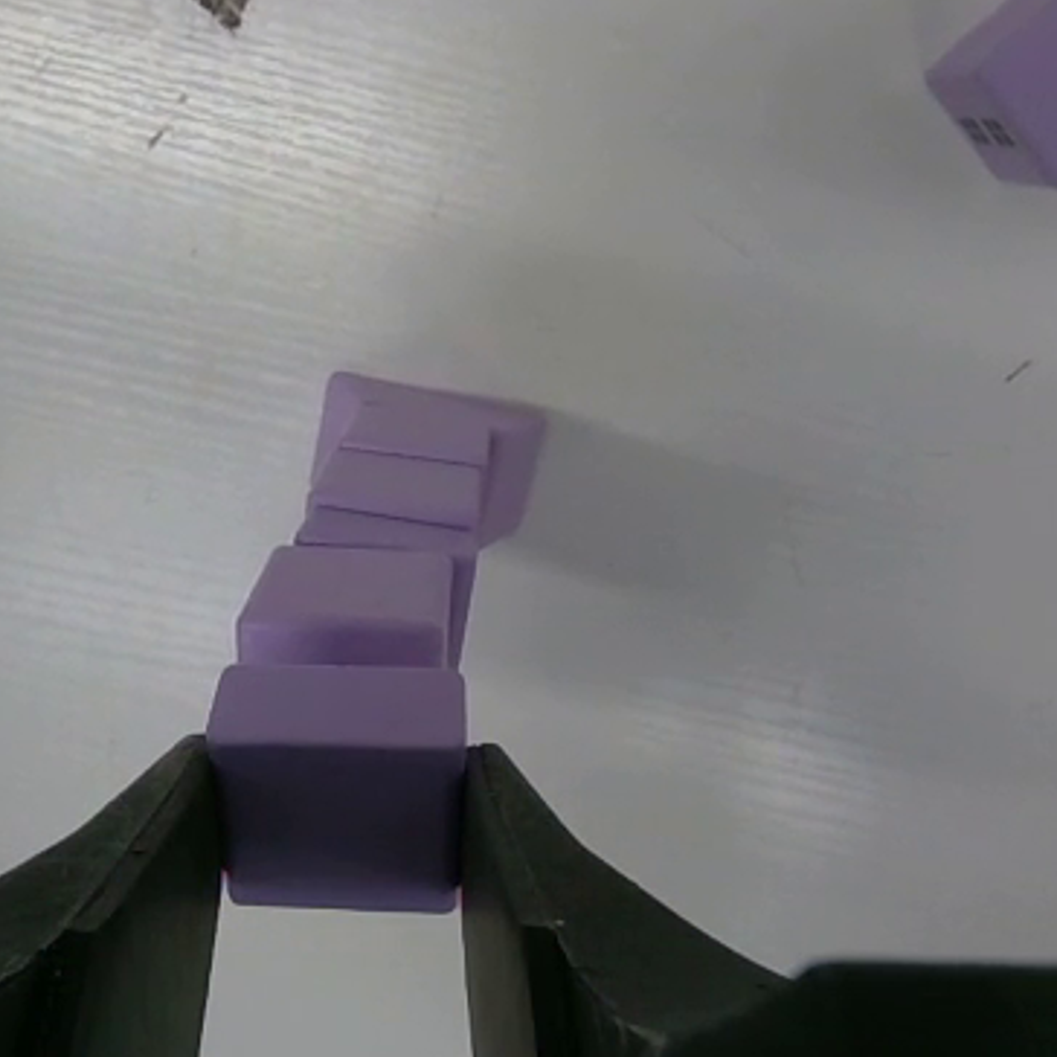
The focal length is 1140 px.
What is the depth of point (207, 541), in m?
0.295
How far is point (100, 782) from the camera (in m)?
0.327
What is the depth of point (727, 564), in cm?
28.4
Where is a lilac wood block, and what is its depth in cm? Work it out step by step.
Pixel: (323, 605)
Opposite edges: (248, 604), (448, 608)
Size in pixels = √((448 - 248)² + (608 - 604)²) = 200 px
Physical size ≈ 2.8 cm
Depth = focal length · physical size / size in pixels = 1140 · 2.8 / 200 = 16.0 cm
